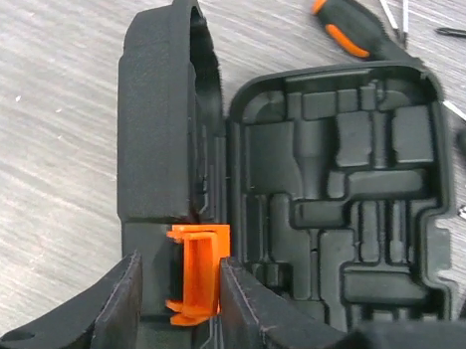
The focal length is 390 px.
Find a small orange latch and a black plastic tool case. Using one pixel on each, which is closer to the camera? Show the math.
Small orange latch: pixel (198, 248), depth: about 14.3 cm
Black plastic tool case: pixel (340, 203), depth: about 27.5 cm
Depths: 14.3 < 27.5
Answer: small orange latch
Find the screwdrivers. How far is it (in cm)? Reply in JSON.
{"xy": [340, 29], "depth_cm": 30.0}
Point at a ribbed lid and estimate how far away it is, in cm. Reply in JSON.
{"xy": [161, 113], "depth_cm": 15.6}
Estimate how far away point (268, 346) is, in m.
0.066
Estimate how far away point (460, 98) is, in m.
0.320
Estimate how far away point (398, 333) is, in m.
0.034
